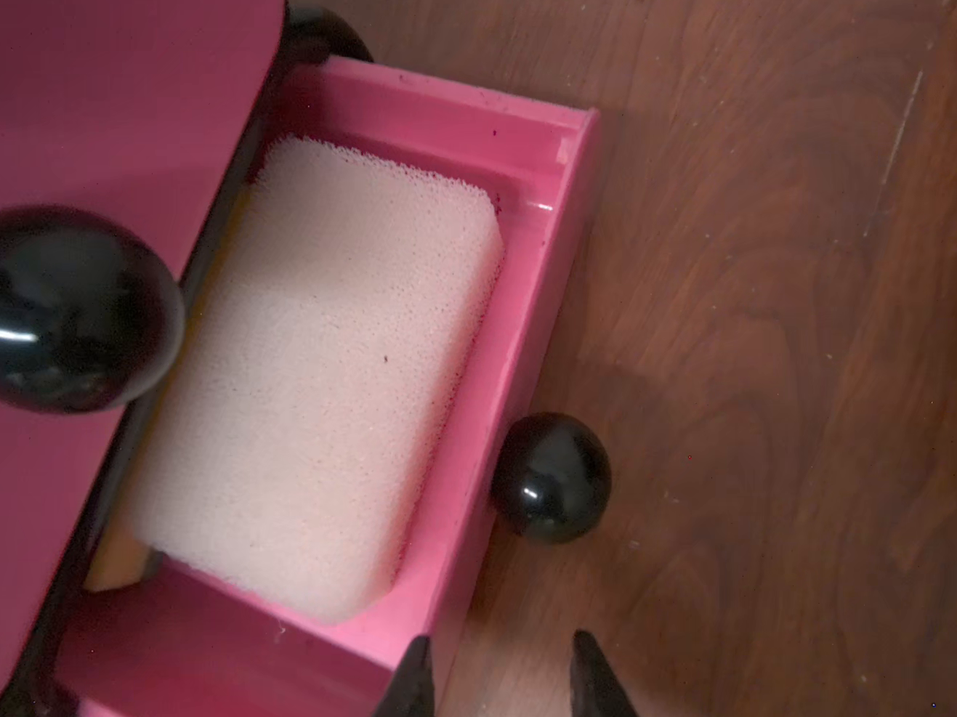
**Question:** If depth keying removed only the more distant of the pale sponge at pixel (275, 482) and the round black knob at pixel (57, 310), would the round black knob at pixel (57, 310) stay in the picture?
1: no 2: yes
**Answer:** 2

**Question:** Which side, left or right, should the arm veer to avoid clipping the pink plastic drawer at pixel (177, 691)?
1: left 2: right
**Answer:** 2

